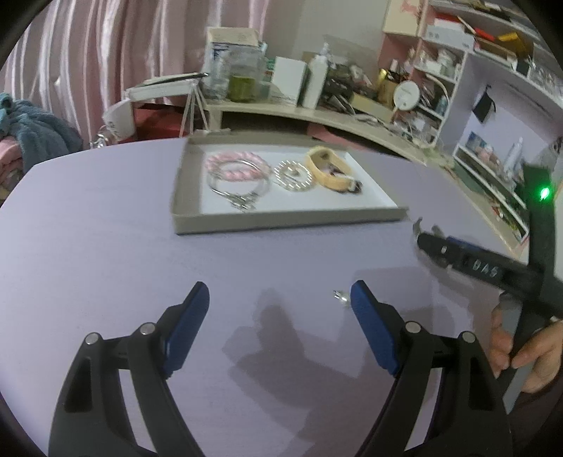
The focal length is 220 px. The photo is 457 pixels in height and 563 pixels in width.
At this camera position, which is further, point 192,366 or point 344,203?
point 344,203

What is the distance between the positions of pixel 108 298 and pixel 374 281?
0.821ft

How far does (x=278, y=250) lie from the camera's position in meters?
0.21

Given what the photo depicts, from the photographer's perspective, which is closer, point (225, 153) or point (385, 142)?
point (225, 153)

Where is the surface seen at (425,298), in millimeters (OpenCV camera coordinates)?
(161, 77, 193)

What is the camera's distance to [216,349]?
132 millimetres

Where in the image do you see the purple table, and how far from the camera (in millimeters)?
(106, 246), 167 millimeters

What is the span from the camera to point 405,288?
0.20 metres

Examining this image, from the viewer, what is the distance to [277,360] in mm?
134

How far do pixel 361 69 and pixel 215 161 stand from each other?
1080mm

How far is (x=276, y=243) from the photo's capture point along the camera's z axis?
0.21 m

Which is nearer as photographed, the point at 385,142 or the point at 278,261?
the point at 278,261

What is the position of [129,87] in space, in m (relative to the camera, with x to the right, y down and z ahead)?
(-0.669, -0.631, 0.616)

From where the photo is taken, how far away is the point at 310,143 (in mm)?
366

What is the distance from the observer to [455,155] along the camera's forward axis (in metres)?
0.68

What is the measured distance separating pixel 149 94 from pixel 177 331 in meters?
0.66

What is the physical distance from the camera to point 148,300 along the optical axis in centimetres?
14.4

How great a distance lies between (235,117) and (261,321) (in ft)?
2.38

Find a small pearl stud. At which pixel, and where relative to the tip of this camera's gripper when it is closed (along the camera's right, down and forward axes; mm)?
(342, 297), offset (56, 26, 51)
